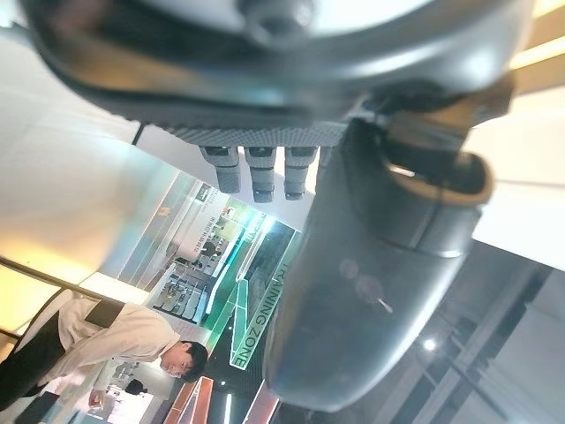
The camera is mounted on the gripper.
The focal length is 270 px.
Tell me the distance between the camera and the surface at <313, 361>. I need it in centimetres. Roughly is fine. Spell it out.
eight centimetres
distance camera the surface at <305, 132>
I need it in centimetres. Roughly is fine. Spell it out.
eight centimetres
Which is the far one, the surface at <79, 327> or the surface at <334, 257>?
the surface at <79, 327>
